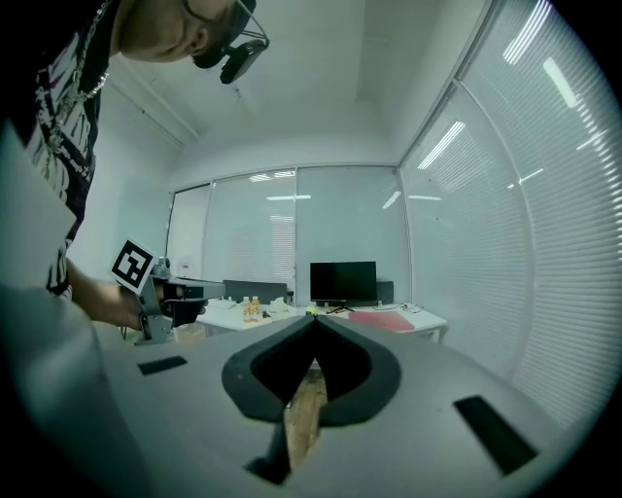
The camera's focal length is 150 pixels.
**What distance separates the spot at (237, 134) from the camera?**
188.7 cm.

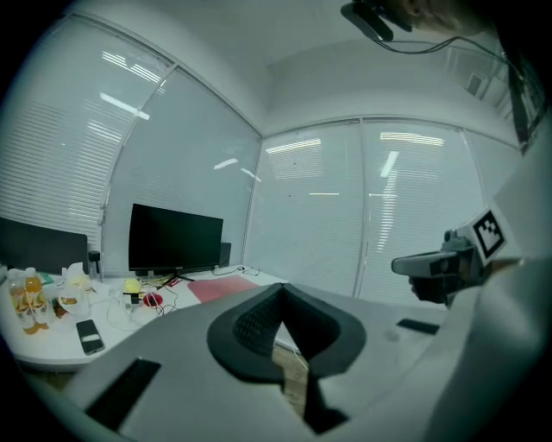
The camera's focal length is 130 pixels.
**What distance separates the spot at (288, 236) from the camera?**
121.1 cm.

